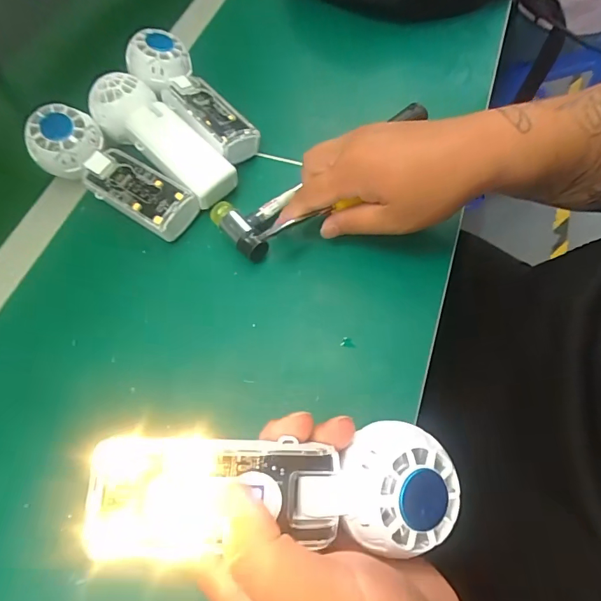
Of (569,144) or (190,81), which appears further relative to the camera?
(190,81)

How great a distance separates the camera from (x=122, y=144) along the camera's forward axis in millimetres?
412

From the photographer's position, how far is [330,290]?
0.353 metres

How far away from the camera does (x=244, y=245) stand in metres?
0.350

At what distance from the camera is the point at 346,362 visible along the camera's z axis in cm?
32.1

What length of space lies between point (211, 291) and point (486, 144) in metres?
0.235

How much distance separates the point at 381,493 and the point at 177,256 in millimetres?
262

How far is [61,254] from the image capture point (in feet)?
1.248

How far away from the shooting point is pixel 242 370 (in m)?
0.322

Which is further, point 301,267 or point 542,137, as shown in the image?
point 301,267

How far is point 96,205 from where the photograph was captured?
395mm

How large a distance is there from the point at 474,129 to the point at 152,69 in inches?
12.35

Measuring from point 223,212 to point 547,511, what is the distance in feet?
1.028

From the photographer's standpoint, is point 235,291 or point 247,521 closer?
point 247,521

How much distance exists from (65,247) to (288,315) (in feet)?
0.712

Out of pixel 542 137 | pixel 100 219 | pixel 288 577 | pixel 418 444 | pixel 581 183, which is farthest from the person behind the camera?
pixel 100 219

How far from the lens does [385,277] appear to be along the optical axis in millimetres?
355

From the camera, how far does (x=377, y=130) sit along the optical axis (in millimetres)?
300

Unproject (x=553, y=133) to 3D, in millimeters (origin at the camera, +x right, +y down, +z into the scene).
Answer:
(174, -115, 288)

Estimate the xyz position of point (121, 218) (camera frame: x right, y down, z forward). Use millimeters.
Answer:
(-166, -76, 390)

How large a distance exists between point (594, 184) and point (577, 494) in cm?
22.9

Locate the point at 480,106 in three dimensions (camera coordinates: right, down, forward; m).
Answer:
(0.206, -0.222, 0.478)

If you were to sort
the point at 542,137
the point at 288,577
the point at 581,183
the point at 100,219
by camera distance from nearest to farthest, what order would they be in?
the point at 288,577
the point at 542,137
the point at 581,183
the point at 100,219
